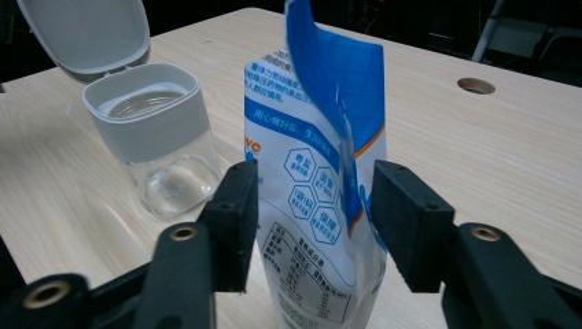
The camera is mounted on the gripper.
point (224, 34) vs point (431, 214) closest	point (431, 214)
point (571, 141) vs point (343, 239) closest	point (343, 239)
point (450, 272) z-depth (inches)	2.8
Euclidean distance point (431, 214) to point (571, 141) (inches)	14.8
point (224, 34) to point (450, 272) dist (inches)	23.6
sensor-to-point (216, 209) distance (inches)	2.8
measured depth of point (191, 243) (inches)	2.6
